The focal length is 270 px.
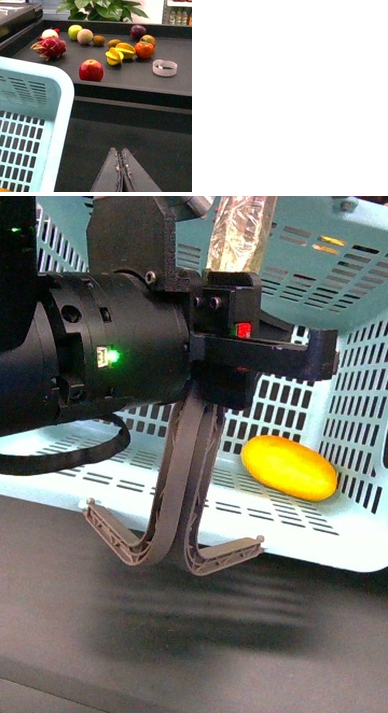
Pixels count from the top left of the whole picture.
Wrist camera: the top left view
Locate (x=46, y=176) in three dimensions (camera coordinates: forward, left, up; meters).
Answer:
(0.343, 0.063, -0.101)

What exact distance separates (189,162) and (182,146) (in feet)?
0.18

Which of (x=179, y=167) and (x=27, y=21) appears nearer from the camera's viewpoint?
(x=179, y=167)

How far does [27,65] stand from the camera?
0.36 m

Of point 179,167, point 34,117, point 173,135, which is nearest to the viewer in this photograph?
point 34,117

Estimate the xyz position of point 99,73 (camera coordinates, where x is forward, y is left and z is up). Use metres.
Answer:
(1.068, -0.012, 0.090)

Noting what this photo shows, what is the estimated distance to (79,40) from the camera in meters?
1.44

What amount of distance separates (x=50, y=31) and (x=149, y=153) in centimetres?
93.0

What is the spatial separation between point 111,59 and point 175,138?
0.55m

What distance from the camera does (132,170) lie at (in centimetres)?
8.5

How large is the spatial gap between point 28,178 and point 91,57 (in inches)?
33.24

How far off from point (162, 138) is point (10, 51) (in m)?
0.86

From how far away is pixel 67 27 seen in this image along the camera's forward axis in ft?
5.29

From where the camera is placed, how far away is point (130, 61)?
4.073 feet

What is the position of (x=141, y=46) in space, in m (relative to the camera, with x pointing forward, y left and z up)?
(1.254, -0.205, 0.228)

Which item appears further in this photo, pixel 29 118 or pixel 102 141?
pixel 102 141

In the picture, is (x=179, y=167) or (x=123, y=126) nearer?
(x=179, y=167)

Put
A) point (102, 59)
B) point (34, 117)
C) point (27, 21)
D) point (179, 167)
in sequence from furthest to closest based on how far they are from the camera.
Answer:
point (27, 21), point (102, 59), point (179, 167), point (34, 117)

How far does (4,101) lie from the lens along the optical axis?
1.717 ft

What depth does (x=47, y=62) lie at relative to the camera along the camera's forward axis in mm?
1254

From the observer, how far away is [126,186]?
0.08 m

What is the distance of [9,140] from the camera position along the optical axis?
21.46 inches

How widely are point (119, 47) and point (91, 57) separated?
14.1 cm
